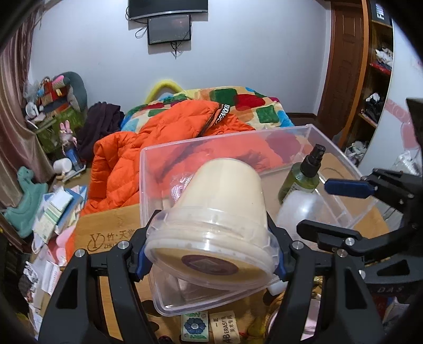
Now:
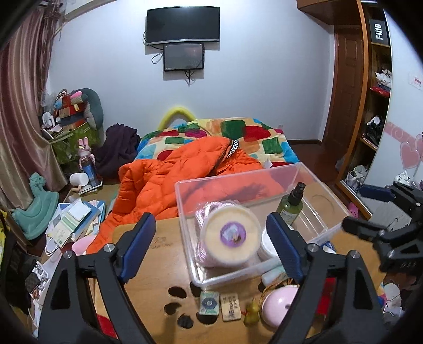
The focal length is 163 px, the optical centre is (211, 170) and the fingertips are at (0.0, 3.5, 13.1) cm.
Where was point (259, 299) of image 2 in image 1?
[264, 316]
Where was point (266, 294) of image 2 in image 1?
[273, 307]
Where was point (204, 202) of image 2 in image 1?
[185, 177]
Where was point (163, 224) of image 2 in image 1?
[131, 211]
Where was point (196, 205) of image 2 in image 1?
[172, 182]
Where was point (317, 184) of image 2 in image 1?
[329, 153]
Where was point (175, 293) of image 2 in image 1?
[148, 309]
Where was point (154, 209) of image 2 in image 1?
[125, 191]
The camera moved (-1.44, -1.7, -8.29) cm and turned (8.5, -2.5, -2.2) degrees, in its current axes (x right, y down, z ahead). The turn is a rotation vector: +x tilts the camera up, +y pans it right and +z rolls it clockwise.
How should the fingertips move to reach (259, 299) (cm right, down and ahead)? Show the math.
Match in image 1: (264, 316)
Lens distortion: too large to triangulate
Estimated depth ≈ 16.8 cm
Right of the camera ≈ 6.7 cm
Down from the camera ≈ 18.0 cm
From the fingertips = (right, down, depth) − fingertips = (6.7, 18.0, 16.8) − (0.0, 3.5, 13.1) = (6.7, 14.5, 3.7) cm
If I closed now, would that point be between the fingertips? no
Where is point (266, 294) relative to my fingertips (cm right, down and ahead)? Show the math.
Match in image 1: (273, 307)
Lens distortion: too large to triangulate
Estimated depth ≈ 17.3 cm
Right of the camera ≈ 7.8 cm
Down from the camera ≈ 17.6 cm
From the fingertips = (right, down, depth) − fingertips = (7.8, 17.6, 17.3) − (0.0, 3.5, 13.1) = (7.8, 14.1, 4.2) cm
If I closed now, would that point be between the fingertips? no
